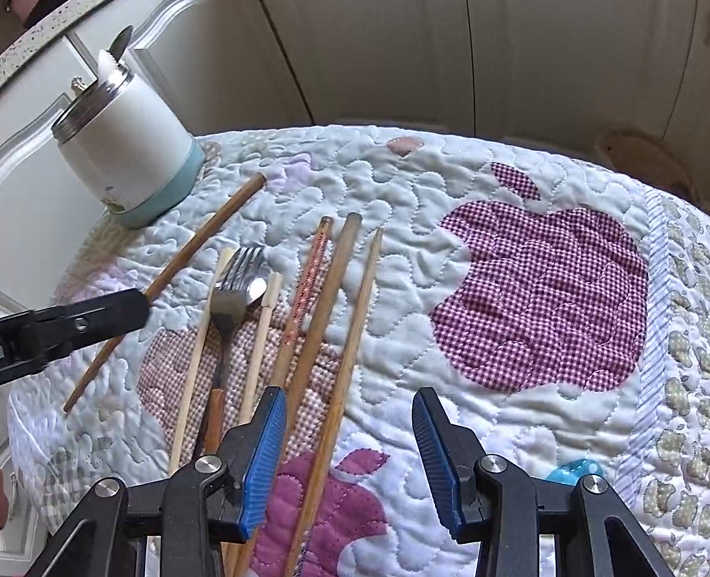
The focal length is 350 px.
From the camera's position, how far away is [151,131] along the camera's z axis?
225 mm

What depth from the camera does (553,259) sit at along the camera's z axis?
0.168 m

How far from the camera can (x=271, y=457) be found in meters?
0.092

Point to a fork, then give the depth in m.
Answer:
(232, 297), 0.192 m

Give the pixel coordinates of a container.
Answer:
(124, 155)

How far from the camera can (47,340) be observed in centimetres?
8.1

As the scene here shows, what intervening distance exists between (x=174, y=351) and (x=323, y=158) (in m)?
0.164

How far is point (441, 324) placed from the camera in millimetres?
167

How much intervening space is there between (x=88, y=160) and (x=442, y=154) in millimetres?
262

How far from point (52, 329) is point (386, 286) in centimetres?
15.5

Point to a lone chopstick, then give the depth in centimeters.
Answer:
(186,253), 22.8 centimeters

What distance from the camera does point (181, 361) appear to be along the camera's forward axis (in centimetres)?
18.8

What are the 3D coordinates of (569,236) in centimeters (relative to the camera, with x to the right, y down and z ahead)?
(12.0, -3.0, 17.0)

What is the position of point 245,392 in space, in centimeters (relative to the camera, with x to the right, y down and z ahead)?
(-5.6, 5.2, 16.7)

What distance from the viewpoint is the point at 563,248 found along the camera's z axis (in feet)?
0.551

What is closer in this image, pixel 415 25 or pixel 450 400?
pixel 450 400

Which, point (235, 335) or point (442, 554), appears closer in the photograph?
point (442, 554)

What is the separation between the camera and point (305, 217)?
219mm

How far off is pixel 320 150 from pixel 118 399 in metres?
0.225

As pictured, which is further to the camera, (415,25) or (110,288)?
(415,25)
